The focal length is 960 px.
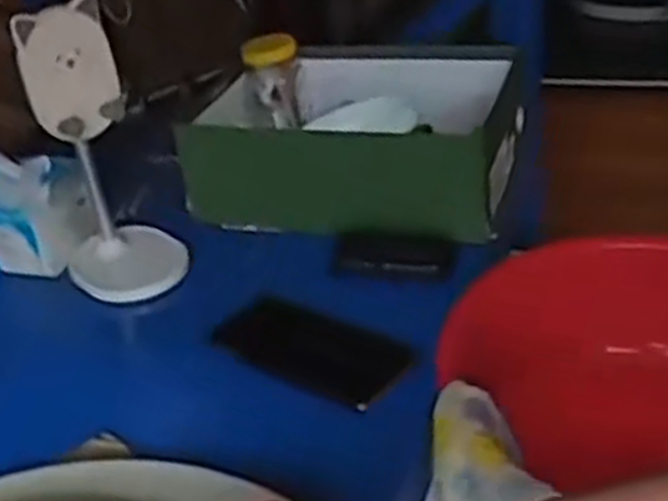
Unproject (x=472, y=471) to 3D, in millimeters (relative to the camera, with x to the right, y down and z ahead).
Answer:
(93, 148, 643)

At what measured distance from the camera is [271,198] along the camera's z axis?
0.913 meters

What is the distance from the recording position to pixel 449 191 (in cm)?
85.2

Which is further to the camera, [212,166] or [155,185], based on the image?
[155,185]

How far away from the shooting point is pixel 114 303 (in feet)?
2.842

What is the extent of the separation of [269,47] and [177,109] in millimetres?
571

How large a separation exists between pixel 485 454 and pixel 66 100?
449 mm

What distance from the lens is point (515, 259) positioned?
792 millimetres

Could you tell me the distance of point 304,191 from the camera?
89.6 centimetres

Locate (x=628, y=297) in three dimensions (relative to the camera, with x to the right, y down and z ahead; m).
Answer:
(0.246, 0.039, 0.806)

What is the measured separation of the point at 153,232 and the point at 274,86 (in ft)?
0.713

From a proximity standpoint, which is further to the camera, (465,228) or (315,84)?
(315,84)

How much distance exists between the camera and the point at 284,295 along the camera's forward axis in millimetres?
827

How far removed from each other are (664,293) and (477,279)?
0.156 metres

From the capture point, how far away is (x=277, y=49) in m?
1.025

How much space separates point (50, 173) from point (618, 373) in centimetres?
54.8

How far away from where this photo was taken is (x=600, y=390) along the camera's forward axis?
2.706 feet

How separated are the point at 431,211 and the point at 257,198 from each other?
0.167m

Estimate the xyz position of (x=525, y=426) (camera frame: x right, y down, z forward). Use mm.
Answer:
(164, 151, 826)

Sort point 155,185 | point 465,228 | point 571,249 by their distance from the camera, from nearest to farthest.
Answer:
point 571,249
point 465,228
point 155,185

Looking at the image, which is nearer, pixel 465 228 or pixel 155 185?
pixel 465 228

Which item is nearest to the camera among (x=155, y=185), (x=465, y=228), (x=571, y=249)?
(x=571, y=249)

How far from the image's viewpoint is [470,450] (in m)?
0.636
